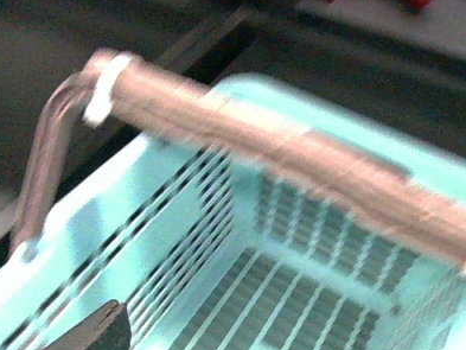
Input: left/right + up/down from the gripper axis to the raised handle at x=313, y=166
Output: Aligning the claw with the raised handle at x=313, y=166 in the gripper's own frame takes 0.7 centimetres to the right and 2.5 centimetres down.
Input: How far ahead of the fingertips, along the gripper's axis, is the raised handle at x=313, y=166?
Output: To be level with the raised handle at x=313, y=166, the gripper must still advance 13.0 centimetres.
